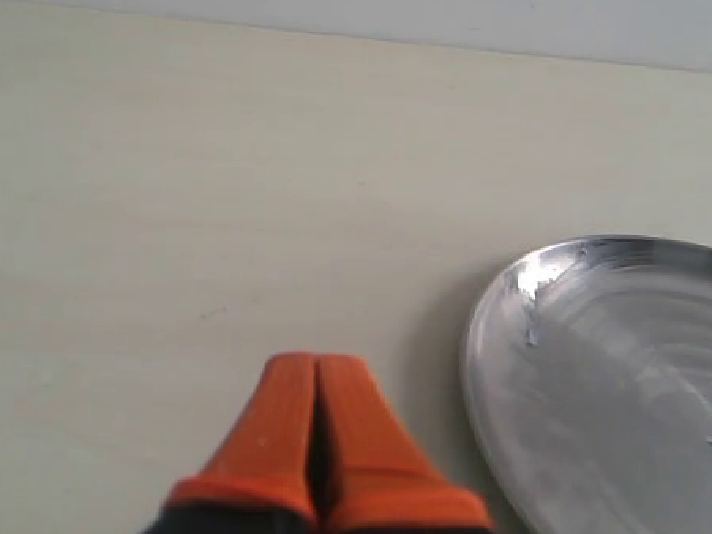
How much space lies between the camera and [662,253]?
1.458ft

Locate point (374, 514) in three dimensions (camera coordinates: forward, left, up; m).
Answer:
(0.077, -0.002, -0.024)

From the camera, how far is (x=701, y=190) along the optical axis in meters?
0.525

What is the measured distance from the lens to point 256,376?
1.159 ft

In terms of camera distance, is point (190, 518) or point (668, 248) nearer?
point (190, 518)

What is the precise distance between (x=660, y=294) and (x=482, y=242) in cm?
9.6

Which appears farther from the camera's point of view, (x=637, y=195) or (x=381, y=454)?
(x=637, y=195)

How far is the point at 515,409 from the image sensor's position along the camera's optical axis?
1.142ft

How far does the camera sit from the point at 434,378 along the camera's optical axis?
36.6 centimetres

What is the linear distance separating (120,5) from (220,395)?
0.417m

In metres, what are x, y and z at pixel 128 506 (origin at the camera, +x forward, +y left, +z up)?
(0.298, 0.086, -0.090)

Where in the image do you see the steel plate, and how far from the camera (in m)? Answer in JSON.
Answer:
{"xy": [633, 384], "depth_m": 0.374}

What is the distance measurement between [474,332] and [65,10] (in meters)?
0.457

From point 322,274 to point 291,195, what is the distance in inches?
2.86

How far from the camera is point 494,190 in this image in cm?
49.6

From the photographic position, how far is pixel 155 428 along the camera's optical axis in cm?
32.5

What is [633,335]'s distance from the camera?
0.401 meters

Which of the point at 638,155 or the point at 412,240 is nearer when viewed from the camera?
the point at 412,240
